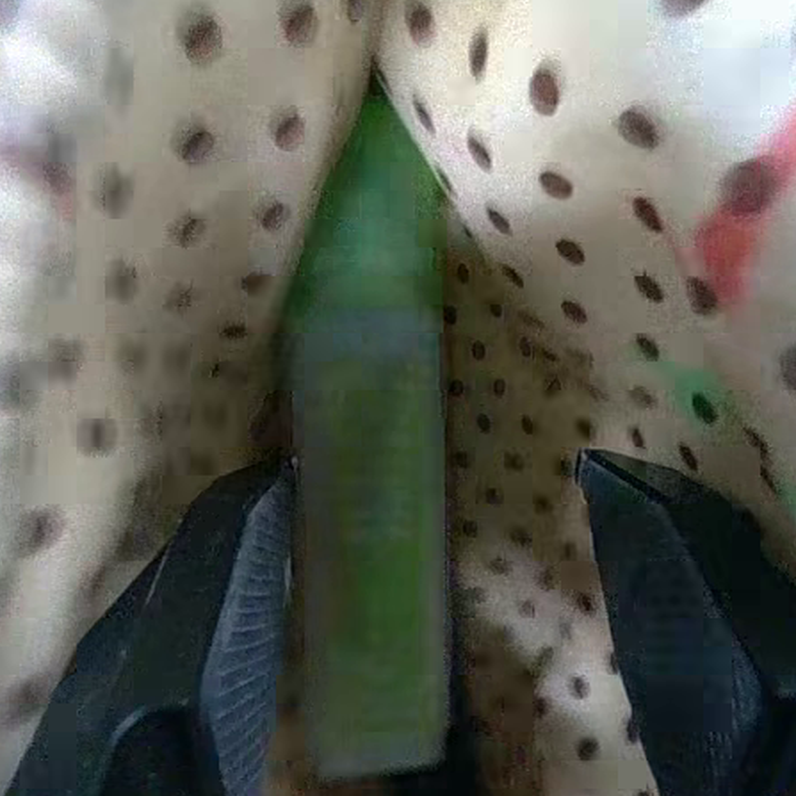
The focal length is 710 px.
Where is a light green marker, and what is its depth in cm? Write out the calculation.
Location: (371, 527)
Edge pixels: (293, 432), (444, 431)
Apparent span = √((444 - 293)² + (432 - 431)²) = 151 px
Actual span ≈ 2.3 cm
Depth = focal length · actual span / apparent span = 710 · 2.3 / 151 = 10.8 cm
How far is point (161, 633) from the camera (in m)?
0.064
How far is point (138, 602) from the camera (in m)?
0.069
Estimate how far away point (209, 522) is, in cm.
7.7
